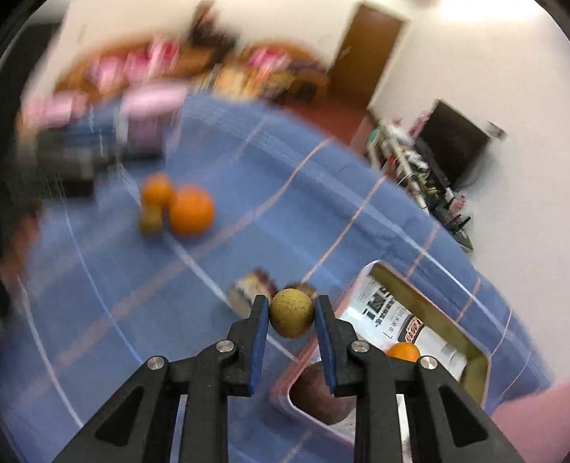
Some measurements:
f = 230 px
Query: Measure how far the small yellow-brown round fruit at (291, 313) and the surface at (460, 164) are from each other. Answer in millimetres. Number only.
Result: 1551
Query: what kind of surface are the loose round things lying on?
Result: a blue surface with pale grid lines
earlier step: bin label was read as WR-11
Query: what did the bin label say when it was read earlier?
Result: it was read as WR-11.
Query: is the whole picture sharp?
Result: no, the gripper and the things near it are fairly clear but the background is quite blurry.
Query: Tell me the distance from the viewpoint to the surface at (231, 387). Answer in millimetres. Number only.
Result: 61
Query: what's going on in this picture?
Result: a dark two-fingered gripper is holding a small yellow-brown round item next to a white bin with a few things in it, with more round items, some of them orange, lying further back.
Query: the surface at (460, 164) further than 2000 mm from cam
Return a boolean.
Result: false
